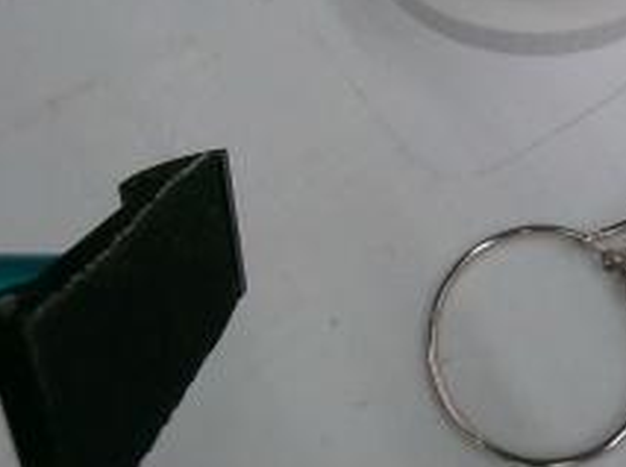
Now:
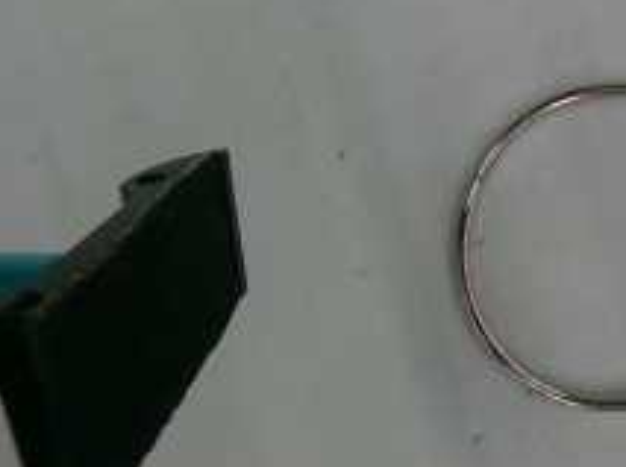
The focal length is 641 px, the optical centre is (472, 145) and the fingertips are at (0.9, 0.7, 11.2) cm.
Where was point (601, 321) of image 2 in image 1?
[550, 396]
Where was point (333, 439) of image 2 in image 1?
out of view
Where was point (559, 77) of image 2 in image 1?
[475, 235]
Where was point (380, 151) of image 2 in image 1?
[361, 313]
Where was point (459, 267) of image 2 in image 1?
[434, 382]
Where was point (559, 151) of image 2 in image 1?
[487, 284]
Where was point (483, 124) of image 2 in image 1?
[431, 276]
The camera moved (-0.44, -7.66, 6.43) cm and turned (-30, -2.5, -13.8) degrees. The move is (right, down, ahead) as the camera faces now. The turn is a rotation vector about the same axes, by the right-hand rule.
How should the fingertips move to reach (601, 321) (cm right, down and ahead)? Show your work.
In image 1: (550, 396)
Lens distortion: small
Corrected for the turn = (550, 396) rotated by (30, 2.5, 13.8) degrees = (554, 65)
Shift in y = 65 - 321 = -256 px
Pixels from centre = 65 - 145 = -80 px
Depth = (focal length * move down - pixels from centre * move ahead) / shift = (641 * (-7.66) - (-80) * 6.43) / (-256) = (-4910.06 - (-514.4)) / (-256) = -4395.66 / (-256) = 17.2 cm
Right of the camera = (x - centre x) * depth / focal length = (601 - 472) * 17.2 / 641 = 3.5 cm
Down from the camera = (y - centre y) * depth / focal length = (321 - 145) * 17.2 / 641 = 4.7 cm
Offset = (right, down, depth) - fingertips = (3.5, 4.7, 17.2) - (0.9, 0.7, 11.2) = (2.6, 4.0, 6.0) cm
Between the fingers? no
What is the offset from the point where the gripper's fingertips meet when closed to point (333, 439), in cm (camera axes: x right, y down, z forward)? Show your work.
In image 1: out of view, so can't triangulate
Depth by eye ~ 17.0 cm
Right of the camera = (x - centre x) * depth / focal length = (333 - 472) * 17.0 / 641 = -3.7 cm
Down from the camera = (y - centre y) * depth / focal length = (439 - 145) * 17.0 / 641 = 7.8 cm
Offset = (right, down, depth) - fingertips = (-3.7, 7.8, 17.0) - (0.9, 0.7, 11.2) = (-4.6, 7.1, 5.8) cm
Between the fingers? no
